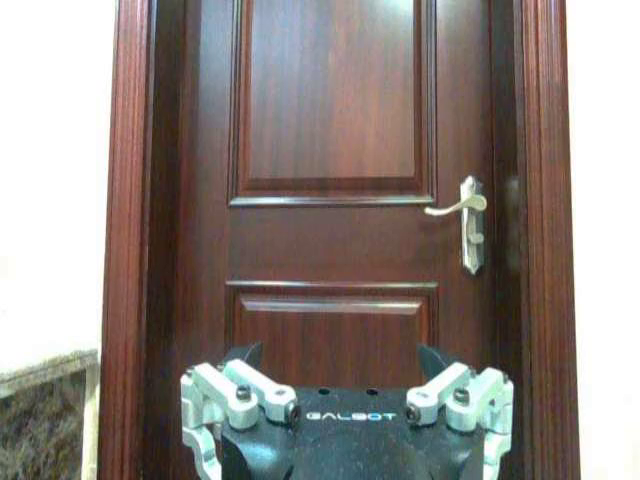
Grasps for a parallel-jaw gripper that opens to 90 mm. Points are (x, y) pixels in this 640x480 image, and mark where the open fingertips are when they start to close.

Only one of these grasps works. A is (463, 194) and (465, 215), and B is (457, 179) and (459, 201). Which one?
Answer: A

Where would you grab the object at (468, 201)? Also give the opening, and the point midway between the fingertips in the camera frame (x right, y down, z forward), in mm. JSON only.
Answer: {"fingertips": [[450, 199], [452, 220]], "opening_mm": 32, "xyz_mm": [253, -51, 661]}

